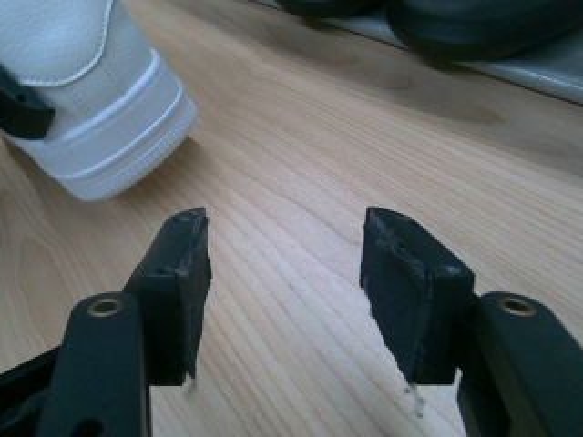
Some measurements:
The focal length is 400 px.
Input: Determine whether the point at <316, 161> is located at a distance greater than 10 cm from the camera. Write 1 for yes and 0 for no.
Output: 1
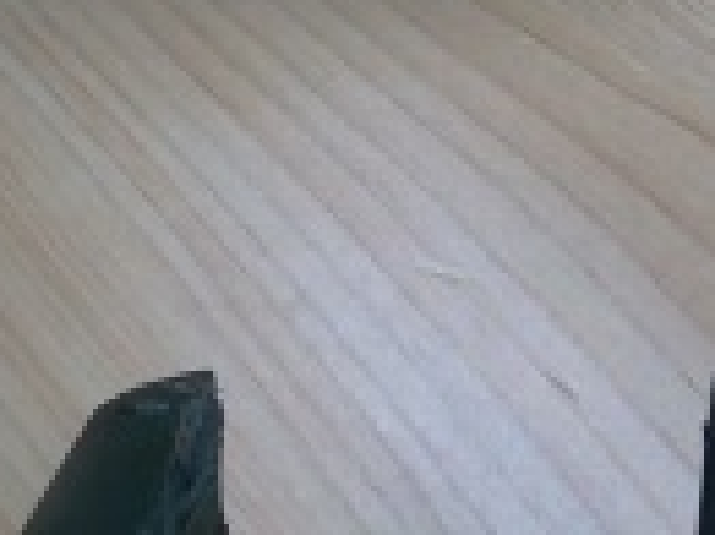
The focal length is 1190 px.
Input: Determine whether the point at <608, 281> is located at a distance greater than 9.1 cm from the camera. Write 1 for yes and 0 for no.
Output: 1
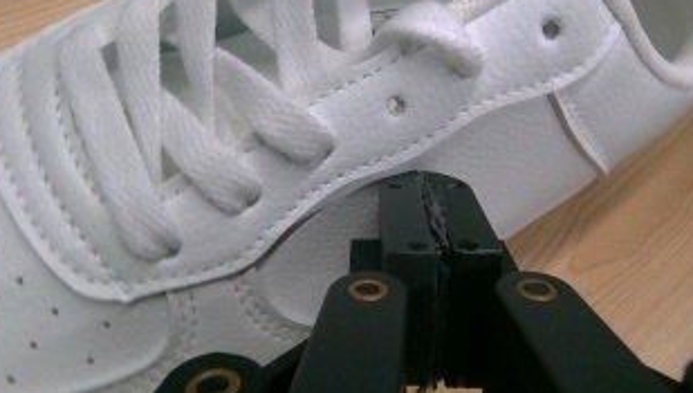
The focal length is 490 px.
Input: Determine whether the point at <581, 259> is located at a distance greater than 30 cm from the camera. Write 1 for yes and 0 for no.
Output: 0
